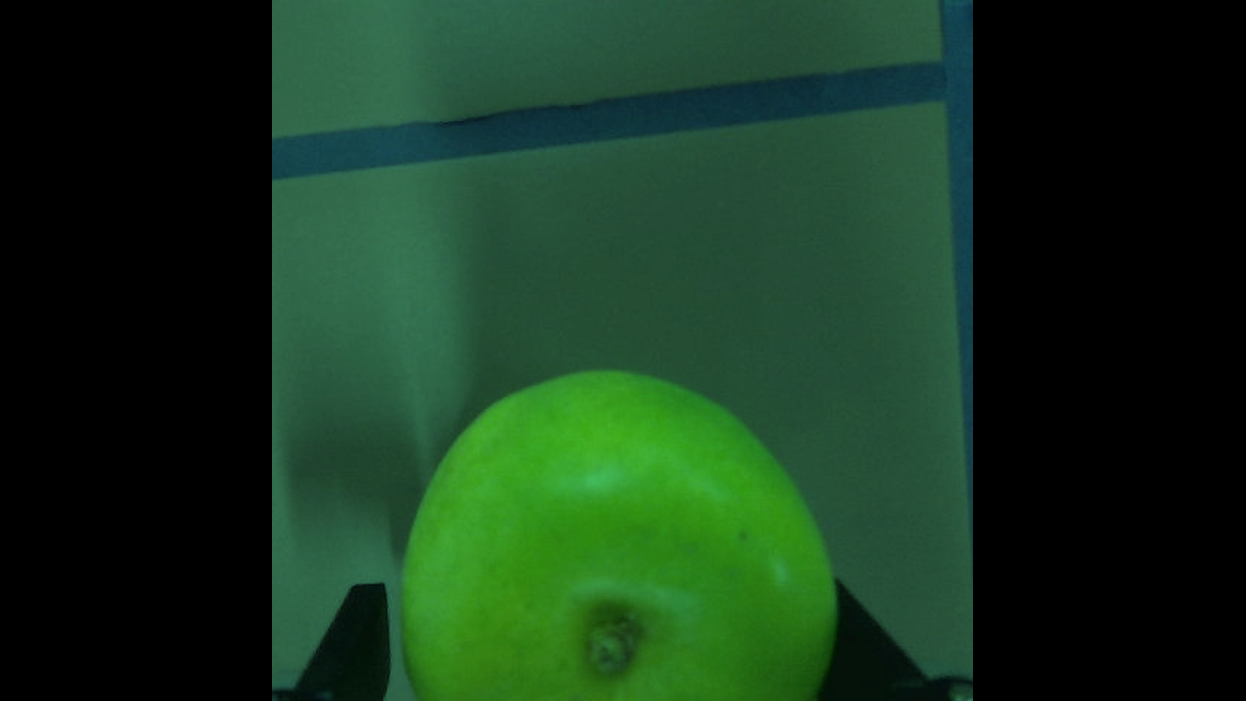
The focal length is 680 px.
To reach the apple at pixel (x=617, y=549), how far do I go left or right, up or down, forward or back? 0.1 inches right, 1.0 inches up and 1.4 inches back.
